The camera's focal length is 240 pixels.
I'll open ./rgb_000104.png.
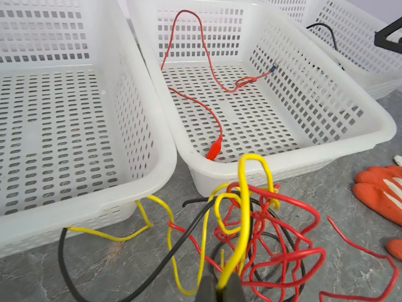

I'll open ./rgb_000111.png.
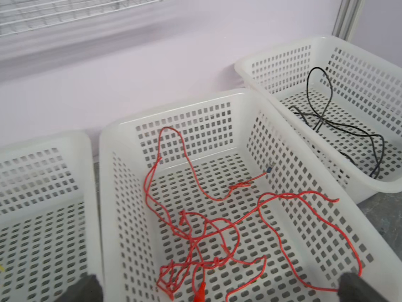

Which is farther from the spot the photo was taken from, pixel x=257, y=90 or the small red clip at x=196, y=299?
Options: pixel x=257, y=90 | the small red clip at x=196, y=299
pixel x=257, y=90
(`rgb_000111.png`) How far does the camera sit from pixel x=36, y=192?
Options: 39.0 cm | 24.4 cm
39.0 cm
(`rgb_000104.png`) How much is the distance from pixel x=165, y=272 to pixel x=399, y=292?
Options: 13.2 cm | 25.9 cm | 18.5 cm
25.9 cm
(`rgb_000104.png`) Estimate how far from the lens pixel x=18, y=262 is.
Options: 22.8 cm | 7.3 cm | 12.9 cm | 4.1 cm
22.8 cm
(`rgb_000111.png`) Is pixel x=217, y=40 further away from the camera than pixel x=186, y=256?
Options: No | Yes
Yes
